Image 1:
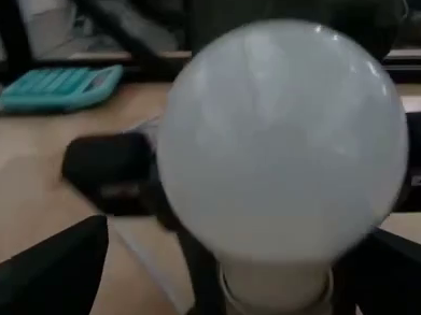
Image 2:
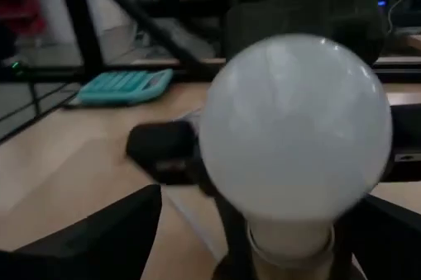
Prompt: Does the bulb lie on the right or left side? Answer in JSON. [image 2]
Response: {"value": "right"}

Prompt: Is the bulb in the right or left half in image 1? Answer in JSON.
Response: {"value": "right"}

